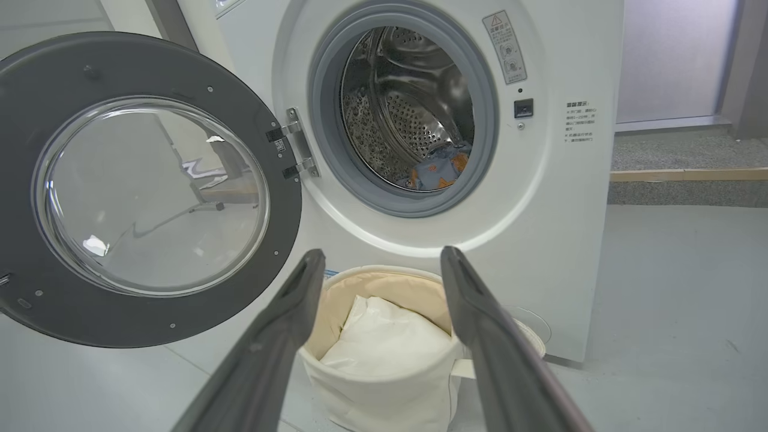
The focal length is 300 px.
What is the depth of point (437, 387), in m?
0.399
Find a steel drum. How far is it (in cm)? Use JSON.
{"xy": [408, 101], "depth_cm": 82.4}
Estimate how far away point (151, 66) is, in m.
0.399
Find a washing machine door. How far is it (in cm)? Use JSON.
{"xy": [282, 240], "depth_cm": 59.1}
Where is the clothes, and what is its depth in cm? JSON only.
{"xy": [441, 171], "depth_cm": 64.8}
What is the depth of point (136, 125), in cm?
39.8
